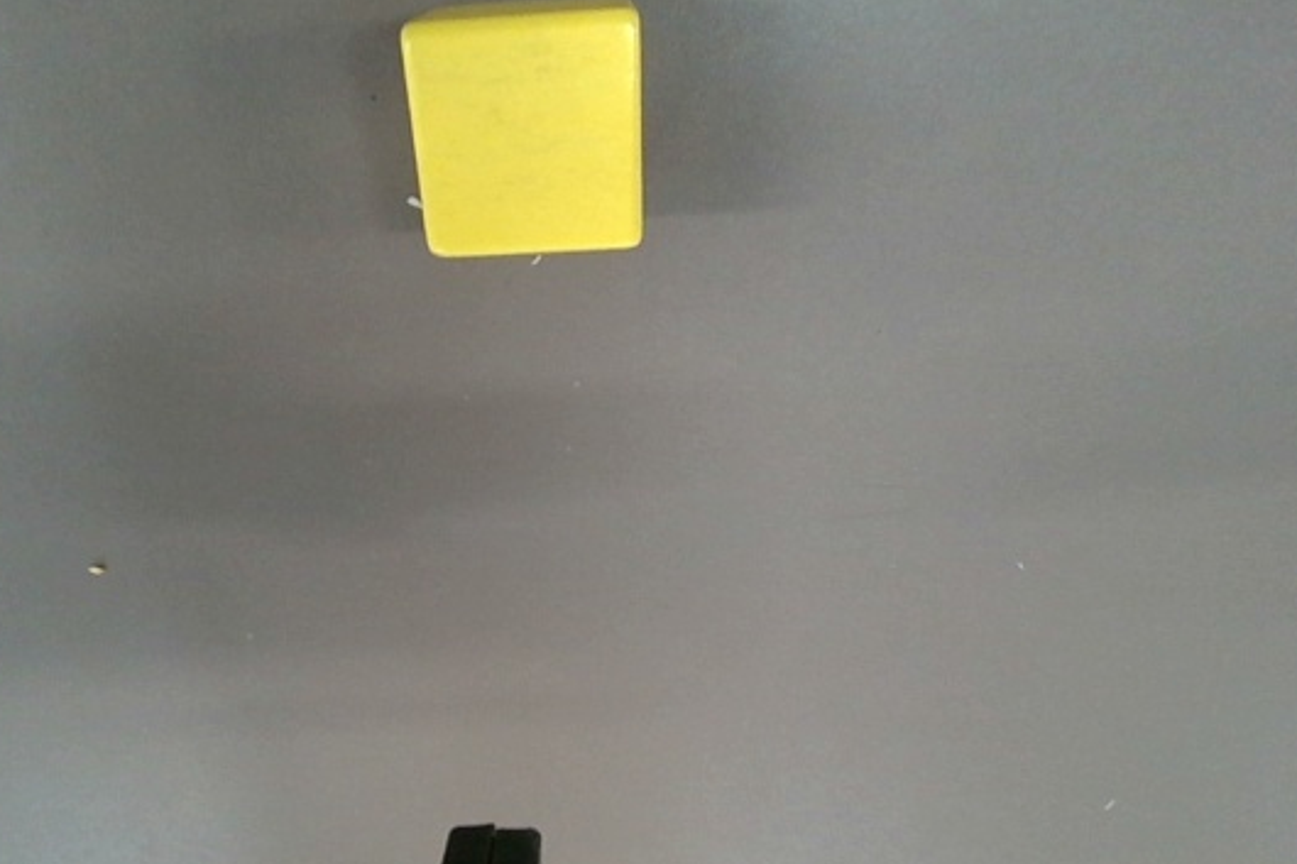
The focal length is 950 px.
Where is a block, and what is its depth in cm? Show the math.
Location: (522, 130)
Edge pixels: (413, 134), (643, 125)
Size in pixels = √((643 - 413)² + (134 - 125)²) = 230 px
Physical size ≈ 4.9 cm
Distance from the camera = focal length × physical size / size in pixels = 950 × 4.9 / 230 = 20.2 cm
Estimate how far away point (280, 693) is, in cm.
35.5
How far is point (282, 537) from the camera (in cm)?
31.7
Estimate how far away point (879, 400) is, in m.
0.281
